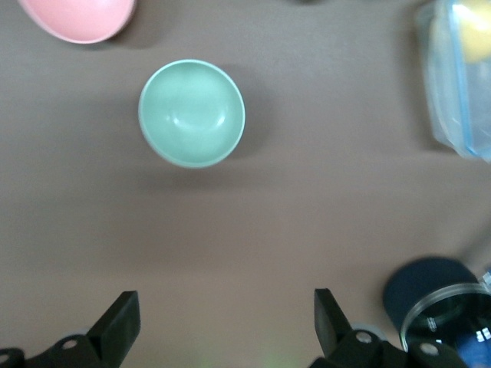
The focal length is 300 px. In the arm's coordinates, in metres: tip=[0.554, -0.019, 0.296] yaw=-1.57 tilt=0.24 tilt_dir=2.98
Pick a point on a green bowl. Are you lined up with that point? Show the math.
Green bowl: at (192, 111)
Spot straight below the gripper: (245, 155)
Offset right in the picture ~ -0.075 m
Offset up in the picture ~ 0.066 m
Picture right, in the arm's axes = (cos(yaw), sin(yaw)) = (cos(-1.57), sin(-1.57)) = (0.001, -1.000)
Picture up, in the arm's axes = (-sin(yaw), cos(yaw)) = (1.000, 0.001)
Move = offset right * picture right + offset up * picture up = -0.075 * (0.001, -1.000) + 0.066 * (1.000, 0.001) = (0.066, 0.075) m
Target = tip + move = (0.554, -0.019) + (0.066, 0.075) = (0.620, 0.056) m
Length of the move = sqrt(0.066**2 + 0.075**2) = 0.100 m
Lined up (within 0.02 m)? 0.100 >= 0.02, so no
